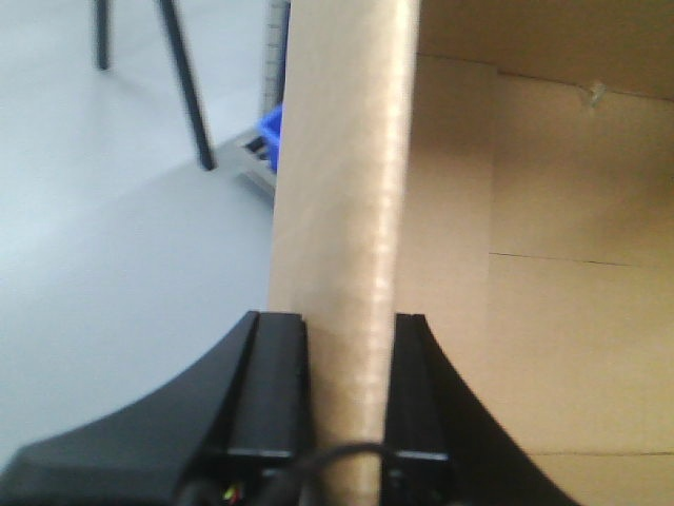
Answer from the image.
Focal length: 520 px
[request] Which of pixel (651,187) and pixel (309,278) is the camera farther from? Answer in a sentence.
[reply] Pixel (651,187) is further.
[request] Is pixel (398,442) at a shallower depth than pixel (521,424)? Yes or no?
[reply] Yes
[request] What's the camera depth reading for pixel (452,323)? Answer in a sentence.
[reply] It's 12.9 inches away.
